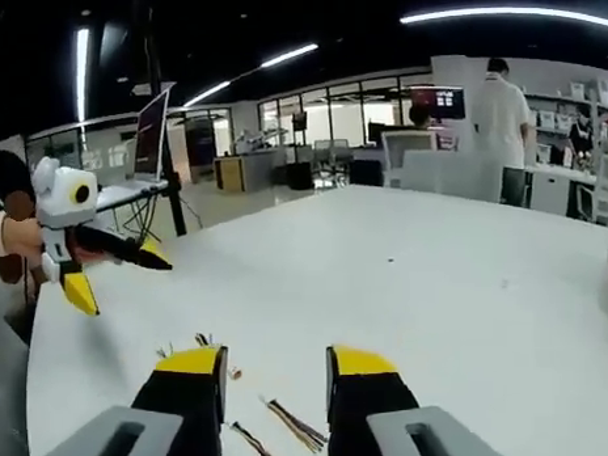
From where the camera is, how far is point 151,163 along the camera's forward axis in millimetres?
636

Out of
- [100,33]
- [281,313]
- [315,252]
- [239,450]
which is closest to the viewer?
[239,450]

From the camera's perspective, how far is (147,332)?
0.309 meters

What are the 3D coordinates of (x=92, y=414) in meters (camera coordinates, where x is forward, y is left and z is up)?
(0.166, 0.202, -0.190)

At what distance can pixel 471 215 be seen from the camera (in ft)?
2.271

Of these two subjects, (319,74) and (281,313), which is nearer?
(281,313)

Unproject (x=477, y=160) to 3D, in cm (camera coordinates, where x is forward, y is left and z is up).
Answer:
(89.4, -67.6, 25.4)

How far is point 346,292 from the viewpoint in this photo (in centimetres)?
39.4

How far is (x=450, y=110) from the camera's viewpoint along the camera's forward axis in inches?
105.97

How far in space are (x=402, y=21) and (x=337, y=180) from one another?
2.966m

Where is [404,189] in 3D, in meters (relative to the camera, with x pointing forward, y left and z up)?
(1.137, -0.436, 0.165)

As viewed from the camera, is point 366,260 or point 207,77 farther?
point 207,77

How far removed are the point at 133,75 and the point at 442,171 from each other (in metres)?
4.776

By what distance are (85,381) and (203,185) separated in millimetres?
5405

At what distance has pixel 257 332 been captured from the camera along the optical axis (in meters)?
0.319

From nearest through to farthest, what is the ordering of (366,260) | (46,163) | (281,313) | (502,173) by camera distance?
1. (46,163)
2. (281,313)
3. (366,260)
4. (502,173)

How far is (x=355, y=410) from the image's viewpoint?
65mm

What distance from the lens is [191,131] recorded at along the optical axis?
4.937 metres

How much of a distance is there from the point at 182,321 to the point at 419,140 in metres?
2.053

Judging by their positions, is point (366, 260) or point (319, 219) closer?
point (366, 260)

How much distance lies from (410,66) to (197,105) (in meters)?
4.340

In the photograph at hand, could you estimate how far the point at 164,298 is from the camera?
396mm

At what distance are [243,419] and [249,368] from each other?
0.219 ft
